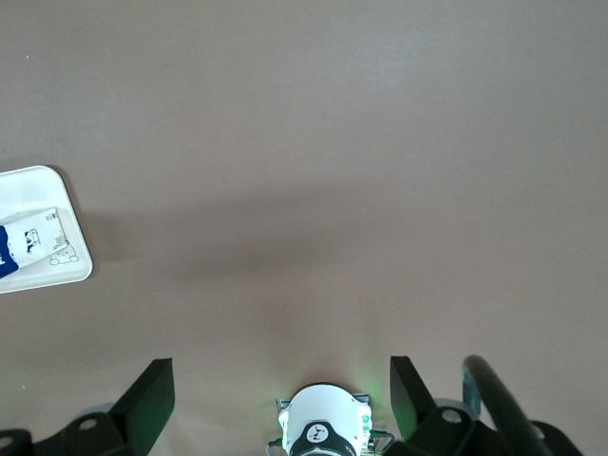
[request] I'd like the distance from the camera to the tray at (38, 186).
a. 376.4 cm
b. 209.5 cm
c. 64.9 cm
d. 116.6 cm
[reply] c
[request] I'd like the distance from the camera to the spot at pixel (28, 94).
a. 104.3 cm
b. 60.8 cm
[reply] b
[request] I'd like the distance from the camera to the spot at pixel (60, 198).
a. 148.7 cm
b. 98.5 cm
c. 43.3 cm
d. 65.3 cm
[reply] d
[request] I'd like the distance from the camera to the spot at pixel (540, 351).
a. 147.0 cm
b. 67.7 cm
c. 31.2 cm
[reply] b
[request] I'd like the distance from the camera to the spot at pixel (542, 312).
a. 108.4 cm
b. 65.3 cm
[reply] b
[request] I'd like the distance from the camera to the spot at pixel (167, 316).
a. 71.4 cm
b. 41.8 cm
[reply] a
